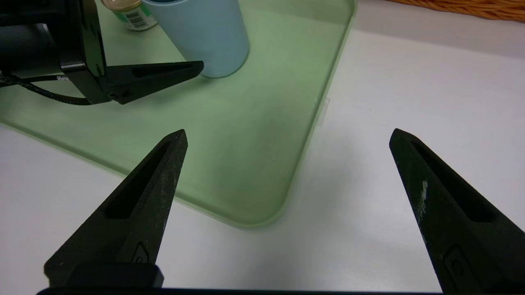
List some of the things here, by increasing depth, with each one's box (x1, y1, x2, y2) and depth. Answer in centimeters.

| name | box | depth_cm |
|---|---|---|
| light blue cup | [142, 0, 249, 78] | 21.6 |
| green tray | [0, 0, 356, 227] | 25.8 |

